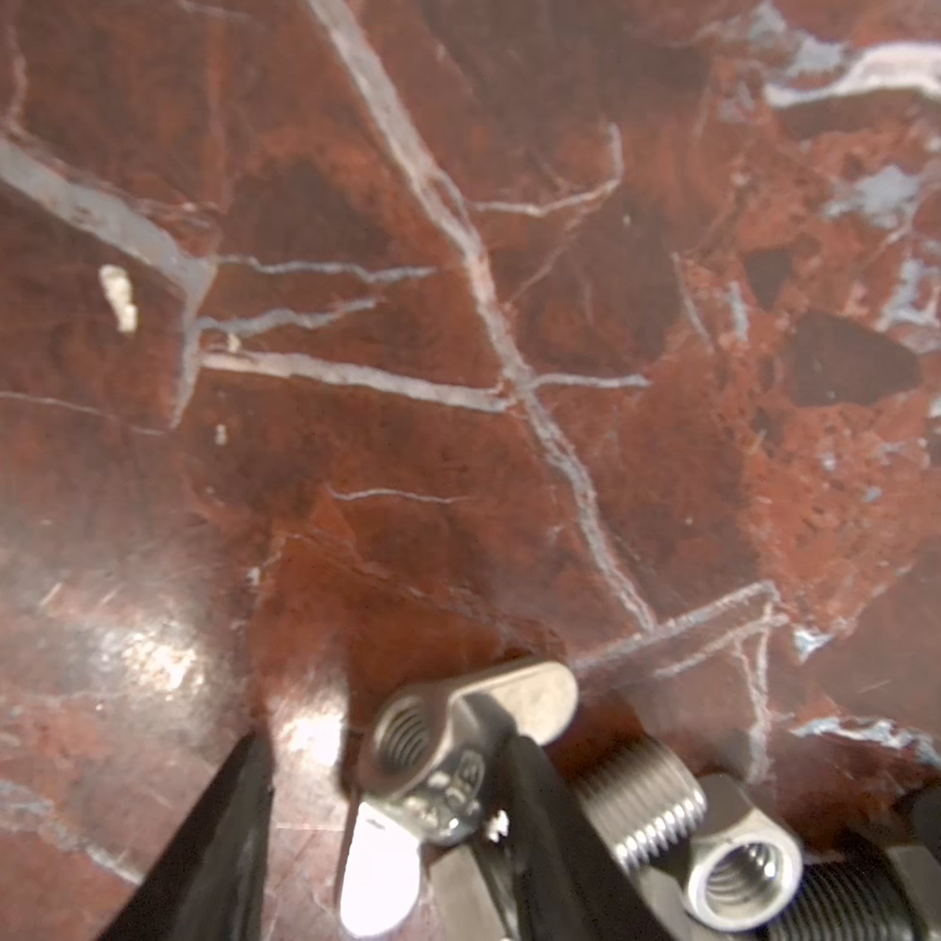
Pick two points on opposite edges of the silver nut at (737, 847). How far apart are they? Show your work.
Physical span ≈ 2.3 cm
Edges: (683, 903), (769, 815)
Span in the image = √((769 − 683)² + (903 − 815)²) = 123 px
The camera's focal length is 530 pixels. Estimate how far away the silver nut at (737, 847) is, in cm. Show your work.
Distance = focal length × physical span ÷ span in the image = 530 × 2.3 ÷ 123 = 9.9 cm
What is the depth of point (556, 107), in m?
0.079
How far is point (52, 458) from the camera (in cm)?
8.2
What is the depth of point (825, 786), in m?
0.114
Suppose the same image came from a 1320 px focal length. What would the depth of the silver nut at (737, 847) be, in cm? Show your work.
Distance = focal length × physical span ÷ span in the image = 1320 × 2.3 ÷ 123 = 24.7 cm
